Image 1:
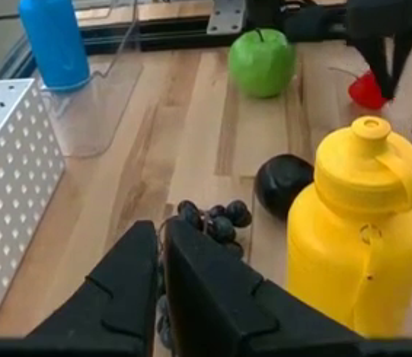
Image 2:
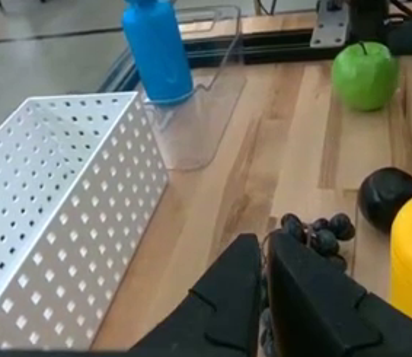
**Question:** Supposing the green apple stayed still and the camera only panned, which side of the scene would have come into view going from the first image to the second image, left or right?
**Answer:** left

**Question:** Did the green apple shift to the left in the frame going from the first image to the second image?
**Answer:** no

